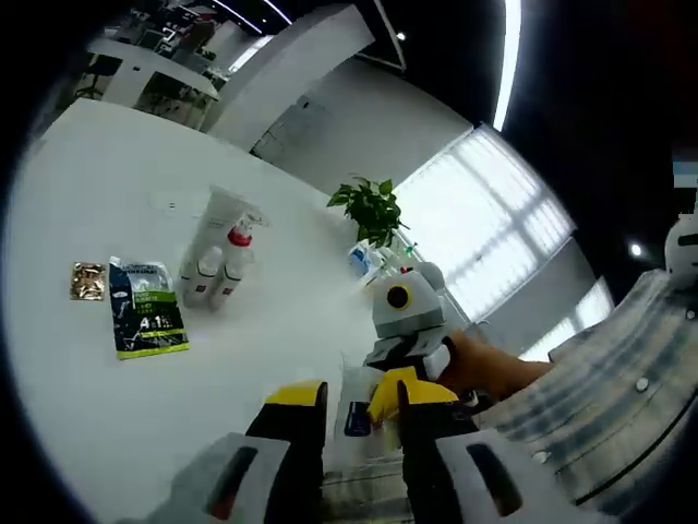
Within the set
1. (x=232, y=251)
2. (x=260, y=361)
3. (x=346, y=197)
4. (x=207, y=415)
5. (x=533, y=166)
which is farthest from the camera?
(x=533, y=166)

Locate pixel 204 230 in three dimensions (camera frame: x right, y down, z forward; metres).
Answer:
(-0.200, -0.059, 0.245)

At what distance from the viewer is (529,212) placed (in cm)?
190.1

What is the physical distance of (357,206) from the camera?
103.5 cm

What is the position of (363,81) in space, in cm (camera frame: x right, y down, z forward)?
(6.1, -272.6, 236.5)

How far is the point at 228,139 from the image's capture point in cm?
195.6

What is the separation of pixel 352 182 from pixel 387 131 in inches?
30.83

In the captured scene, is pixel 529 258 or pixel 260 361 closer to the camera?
pixel 260 361

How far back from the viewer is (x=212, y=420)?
0.662 feet

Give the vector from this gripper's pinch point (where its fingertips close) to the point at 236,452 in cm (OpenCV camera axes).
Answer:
(-3.4, 0.2, -7.8)

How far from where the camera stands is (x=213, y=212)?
236 millimetres

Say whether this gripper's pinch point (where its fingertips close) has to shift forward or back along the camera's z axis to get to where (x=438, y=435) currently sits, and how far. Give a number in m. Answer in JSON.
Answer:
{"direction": "back", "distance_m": 0.063}

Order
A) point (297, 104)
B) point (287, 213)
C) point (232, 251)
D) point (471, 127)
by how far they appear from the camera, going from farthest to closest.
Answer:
1. point (297, 104)
2. point (471, 127)
3. point (287, 213)
4. point (232, 251)

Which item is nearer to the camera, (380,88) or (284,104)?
(284,104)

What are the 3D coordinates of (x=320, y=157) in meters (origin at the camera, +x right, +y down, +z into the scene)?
(-0.497, -1.501, 2.618)

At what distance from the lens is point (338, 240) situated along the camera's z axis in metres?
1.09

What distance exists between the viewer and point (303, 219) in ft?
2.99

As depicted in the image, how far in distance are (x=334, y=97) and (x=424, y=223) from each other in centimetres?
221.0

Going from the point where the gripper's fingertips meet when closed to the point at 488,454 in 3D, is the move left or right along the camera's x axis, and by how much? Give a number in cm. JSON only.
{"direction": "right", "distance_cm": 4.1}

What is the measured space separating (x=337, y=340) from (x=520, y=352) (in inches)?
94.74

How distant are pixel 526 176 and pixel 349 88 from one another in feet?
8.37

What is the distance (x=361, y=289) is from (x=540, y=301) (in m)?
2.17

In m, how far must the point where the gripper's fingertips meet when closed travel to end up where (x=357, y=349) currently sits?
0.48

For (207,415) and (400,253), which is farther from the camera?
(400,253)

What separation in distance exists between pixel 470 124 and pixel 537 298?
2.09 metres

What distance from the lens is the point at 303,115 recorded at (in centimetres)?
263.6

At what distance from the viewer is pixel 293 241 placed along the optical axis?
2.354ft
